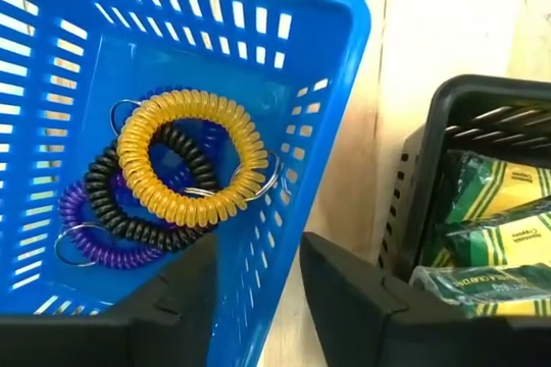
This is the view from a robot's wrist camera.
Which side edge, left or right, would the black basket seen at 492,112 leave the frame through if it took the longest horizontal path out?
left
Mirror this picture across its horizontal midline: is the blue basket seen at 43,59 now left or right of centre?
left
